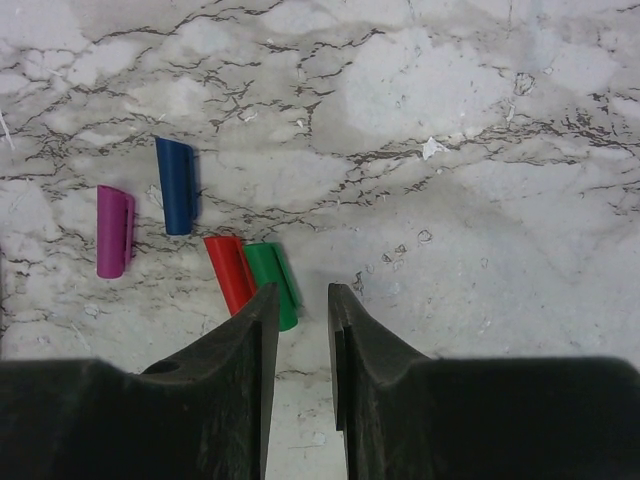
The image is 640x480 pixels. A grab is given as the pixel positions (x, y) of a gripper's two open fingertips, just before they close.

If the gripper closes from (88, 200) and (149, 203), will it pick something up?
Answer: Yes

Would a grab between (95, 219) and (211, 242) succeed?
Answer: No

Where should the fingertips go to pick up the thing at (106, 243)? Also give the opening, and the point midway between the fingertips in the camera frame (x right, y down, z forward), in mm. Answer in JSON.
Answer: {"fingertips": [[104, 314], [134, 140]], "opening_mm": 85, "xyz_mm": [-94, -5, 181]}

